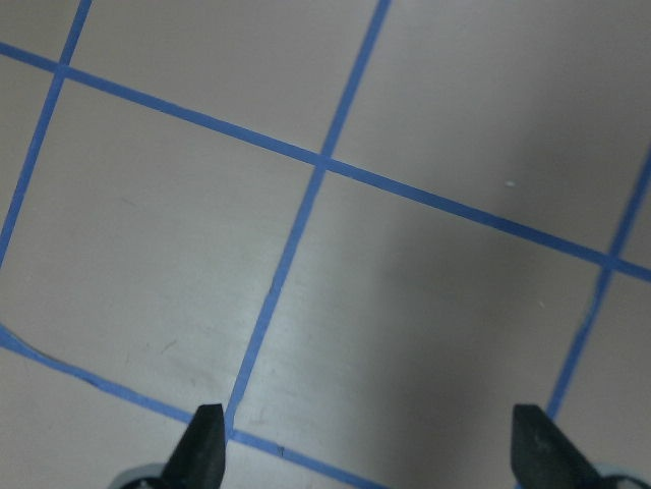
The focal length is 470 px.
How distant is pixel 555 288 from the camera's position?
0.374 m

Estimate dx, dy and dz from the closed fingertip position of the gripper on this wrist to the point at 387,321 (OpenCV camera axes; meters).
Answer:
(0.035, 0.004, 0.224)

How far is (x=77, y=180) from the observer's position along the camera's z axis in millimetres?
404

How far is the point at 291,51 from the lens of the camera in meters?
0.389

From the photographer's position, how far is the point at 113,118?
400mm

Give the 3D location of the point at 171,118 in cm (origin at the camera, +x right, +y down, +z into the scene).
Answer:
(-13.2, -10.7, 39.6)

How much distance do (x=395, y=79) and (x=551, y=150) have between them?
0.136 metres

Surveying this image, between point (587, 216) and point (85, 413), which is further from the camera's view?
point (85, 413)

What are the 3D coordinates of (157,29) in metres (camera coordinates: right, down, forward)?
(-0.144, -0.183, 0.397)

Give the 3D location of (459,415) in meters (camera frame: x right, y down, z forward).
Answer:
(0.106, 0.136, 0.381)

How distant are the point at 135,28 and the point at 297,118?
159 millimetres

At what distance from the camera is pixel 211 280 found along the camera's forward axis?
0.396 metres

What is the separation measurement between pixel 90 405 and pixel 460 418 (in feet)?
1.027

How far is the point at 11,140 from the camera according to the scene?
0.409m

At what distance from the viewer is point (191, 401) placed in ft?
1.309

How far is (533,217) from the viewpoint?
374 mm

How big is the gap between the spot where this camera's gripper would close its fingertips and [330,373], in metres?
0.234

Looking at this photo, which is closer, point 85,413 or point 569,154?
point 569,154

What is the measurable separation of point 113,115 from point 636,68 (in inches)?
16.76

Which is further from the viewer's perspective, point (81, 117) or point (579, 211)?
point (81, 117)

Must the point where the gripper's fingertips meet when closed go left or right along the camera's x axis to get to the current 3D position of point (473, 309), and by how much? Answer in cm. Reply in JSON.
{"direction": "right", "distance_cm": 10.4}

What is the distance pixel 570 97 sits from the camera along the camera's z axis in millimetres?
372

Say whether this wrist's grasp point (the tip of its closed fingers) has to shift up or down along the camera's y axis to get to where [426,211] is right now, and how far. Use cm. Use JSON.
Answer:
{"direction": "up", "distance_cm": 8.6}

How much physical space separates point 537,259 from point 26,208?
43.1 centimetres

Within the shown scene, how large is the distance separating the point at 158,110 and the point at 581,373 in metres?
0.406
